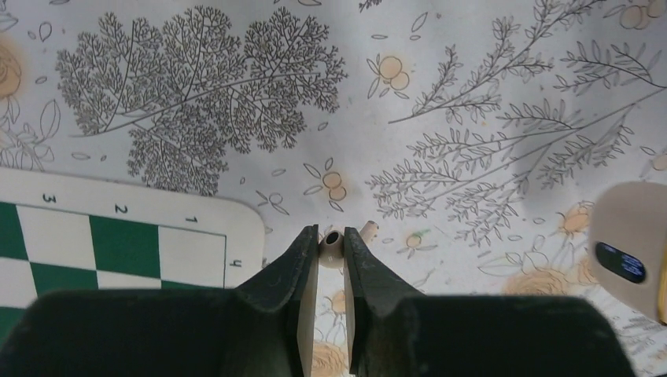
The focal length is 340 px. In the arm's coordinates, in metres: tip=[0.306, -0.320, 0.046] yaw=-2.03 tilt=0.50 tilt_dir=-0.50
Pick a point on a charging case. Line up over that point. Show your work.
Charging case: pixel (628, 219)
Where the gripper would land: (329, 203)
Gap right in the image ~ 0.105 m
Gap up in the image ~ 0.021 m, ignoring height (the point only appears below the landing spot because of the viewpoint)
Image right, in the arm's axes = (cos(yaw), sin(yaw)) = (cos(-2.03), sin(-2.03)) = (-0.443, -0.896)
Image up, in the arm's axes = (-sin(yaw), cos(yaw)) = (0.896, -0.443)
Move = gap right * image right + gap up * image up = 0.105 * (-0.443, -0.896) + 0.021 * (0.896, -0.443) = (-0.028, -0.103) m
Target = tip + move = (0.306, -0.320) + (-0.028, -0.103) = (0.278, -0.423) m
Distance to move = sqrt((-0.028)**2 + (-0.103)**2) = 0.107 m
Lined up before moving (within 0.02 m)? 0.107 >= 0.02, so no
